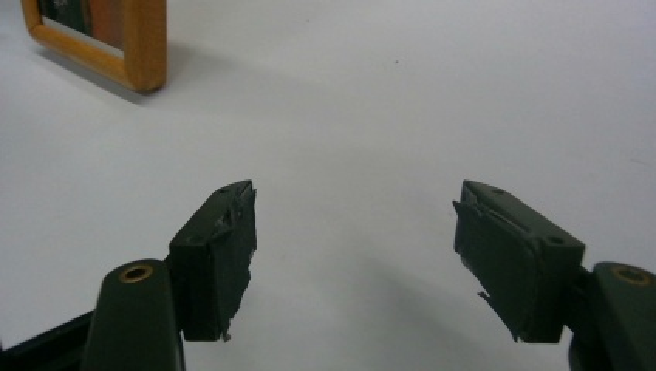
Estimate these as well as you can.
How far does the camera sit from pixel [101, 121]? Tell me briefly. That's 19.2 cm.
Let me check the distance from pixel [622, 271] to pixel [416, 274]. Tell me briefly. Around 7.6 cm.
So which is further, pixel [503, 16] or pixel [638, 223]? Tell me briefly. pixel [503, 16]
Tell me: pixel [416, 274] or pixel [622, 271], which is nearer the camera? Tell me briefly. Pixel [622, 271].
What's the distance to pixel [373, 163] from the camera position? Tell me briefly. Its depth is about 16.9 cm.
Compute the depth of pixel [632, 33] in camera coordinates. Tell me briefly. Approximately 24.1 cm.
